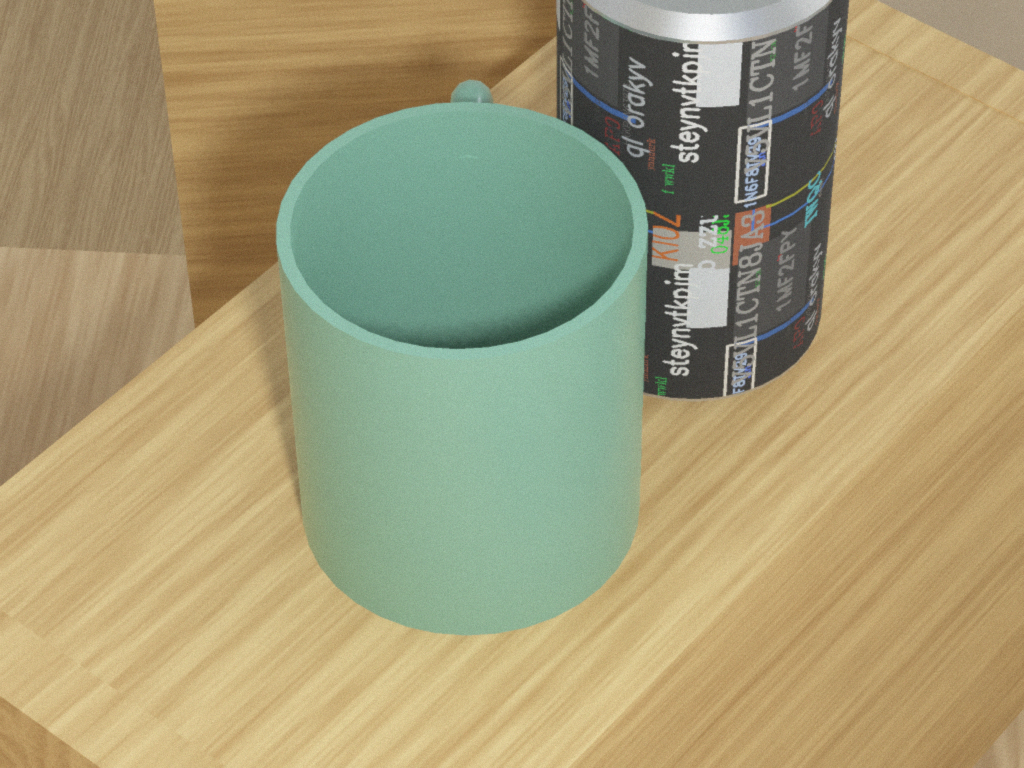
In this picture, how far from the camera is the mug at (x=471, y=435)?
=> 64.1 cm.
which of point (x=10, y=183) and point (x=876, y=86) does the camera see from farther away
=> Point (x=10, y=183).
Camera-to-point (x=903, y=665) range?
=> 82.1 cm.
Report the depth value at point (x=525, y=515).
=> 66.3 cm.
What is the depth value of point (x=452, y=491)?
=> 65.4 cm.
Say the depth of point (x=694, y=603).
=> 69.6 cm.
